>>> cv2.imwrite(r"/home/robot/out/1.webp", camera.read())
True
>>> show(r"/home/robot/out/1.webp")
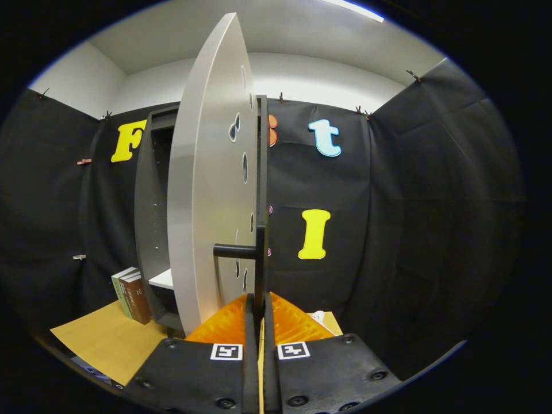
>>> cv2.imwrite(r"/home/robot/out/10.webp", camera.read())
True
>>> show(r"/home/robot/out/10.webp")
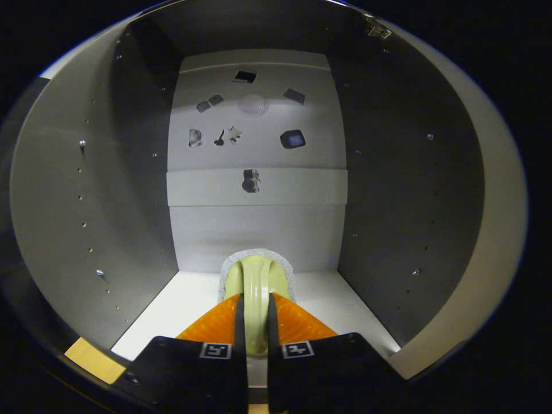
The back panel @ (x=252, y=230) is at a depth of 35.7 centimeters.
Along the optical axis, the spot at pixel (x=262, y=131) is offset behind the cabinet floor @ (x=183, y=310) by 11.2 centimeters.
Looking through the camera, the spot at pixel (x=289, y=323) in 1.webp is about 8.6 centimeters away.
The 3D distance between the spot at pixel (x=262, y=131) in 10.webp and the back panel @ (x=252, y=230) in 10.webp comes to 21.9 centimeters.
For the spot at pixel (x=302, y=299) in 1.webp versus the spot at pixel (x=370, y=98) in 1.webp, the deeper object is the spot at pixel (x=370, y=98) in 1.webp.
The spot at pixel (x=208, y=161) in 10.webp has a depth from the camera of 33.2 centimeters.
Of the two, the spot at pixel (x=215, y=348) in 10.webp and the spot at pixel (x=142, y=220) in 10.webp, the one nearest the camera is the spot at pixel (x=215, y=348) in 10.webp.
